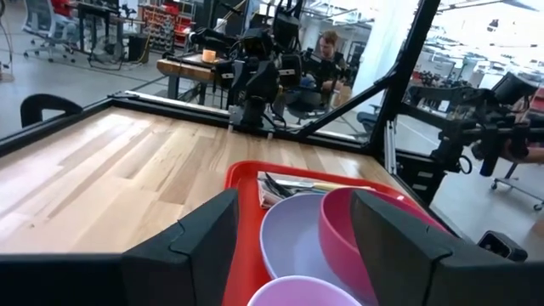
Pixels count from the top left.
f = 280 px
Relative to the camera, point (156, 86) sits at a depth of 403.2 centimetres.
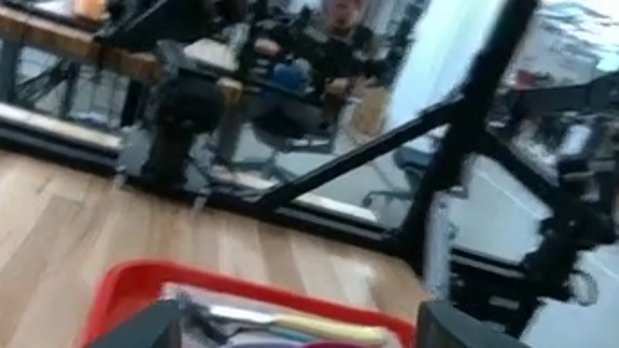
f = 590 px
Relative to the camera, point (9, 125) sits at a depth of 75.9 centimetres.
